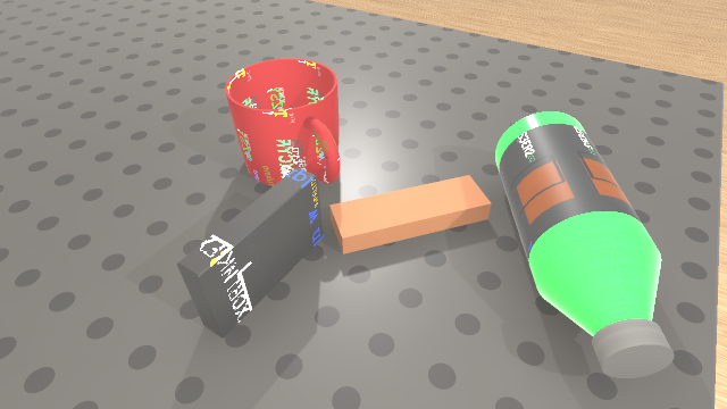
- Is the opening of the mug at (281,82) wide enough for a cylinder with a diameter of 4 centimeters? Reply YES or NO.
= YES
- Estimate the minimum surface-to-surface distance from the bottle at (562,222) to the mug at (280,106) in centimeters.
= 11
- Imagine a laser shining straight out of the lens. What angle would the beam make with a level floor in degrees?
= 42
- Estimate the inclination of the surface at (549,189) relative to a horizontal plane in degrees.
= 39
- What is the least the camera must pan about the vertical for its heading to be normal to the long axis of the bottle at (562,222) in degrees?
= 89
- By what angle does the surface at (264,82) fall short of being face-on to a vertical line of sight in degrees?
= 89
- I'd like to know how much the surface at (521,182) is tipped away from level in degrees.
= 65
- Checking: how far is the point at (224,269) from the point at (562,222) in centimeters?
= 18
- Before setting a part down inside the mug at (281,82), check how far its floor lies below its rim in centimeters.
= 6
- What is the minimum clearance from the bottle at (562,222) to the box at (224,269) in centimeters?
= 12
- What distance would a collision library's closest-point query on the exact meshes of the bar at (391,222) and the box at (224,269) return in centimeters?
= 1
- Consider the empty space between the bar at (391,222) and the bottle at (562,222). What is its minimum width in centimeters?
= 1
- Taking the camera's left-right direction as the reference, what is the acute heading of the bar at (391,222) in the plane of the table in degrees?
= 17
